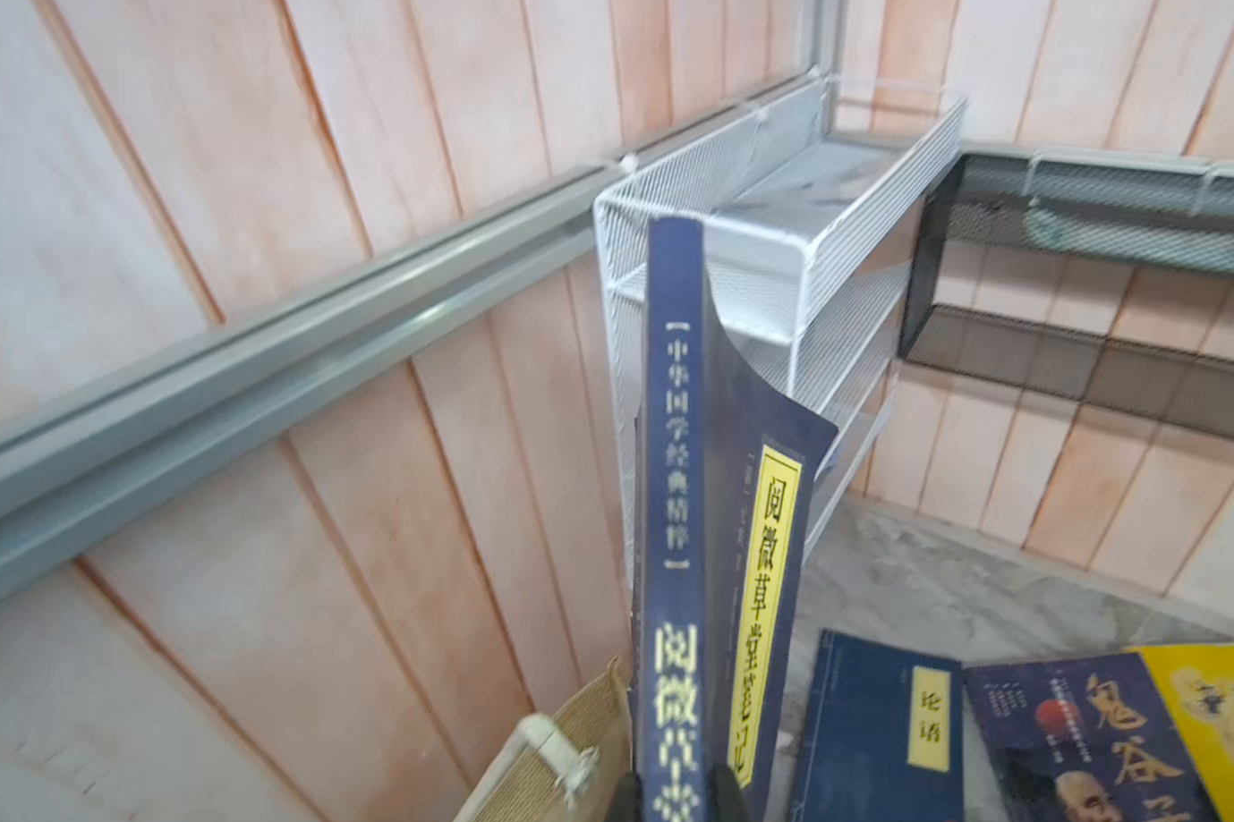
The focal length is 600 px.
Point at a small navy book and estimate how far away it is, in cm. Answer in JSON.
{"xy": [883, 725], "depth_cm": 52.6}
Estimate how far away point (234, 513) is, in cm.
25.2
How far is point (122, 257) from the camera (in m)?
0.204
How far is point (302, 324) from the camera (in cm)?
22.9
